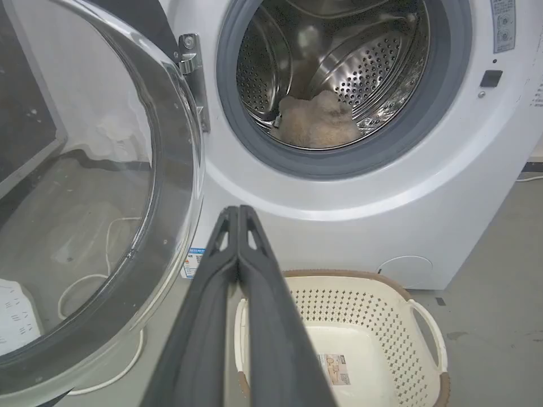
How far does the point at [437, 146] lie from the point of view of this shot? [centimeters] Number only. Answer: 45.5
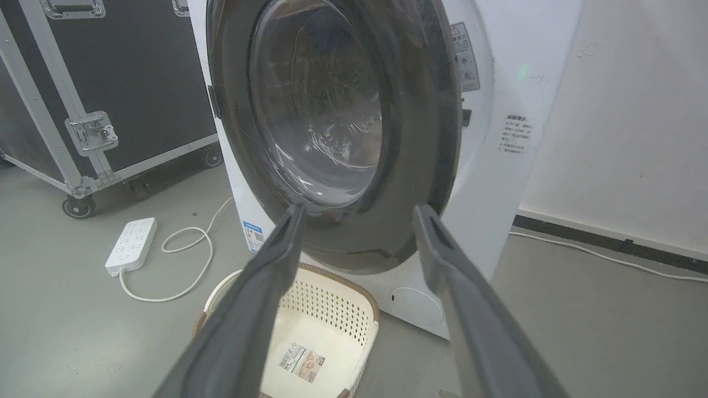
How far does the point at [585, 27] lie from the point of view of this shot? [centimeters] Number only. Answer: 63.2
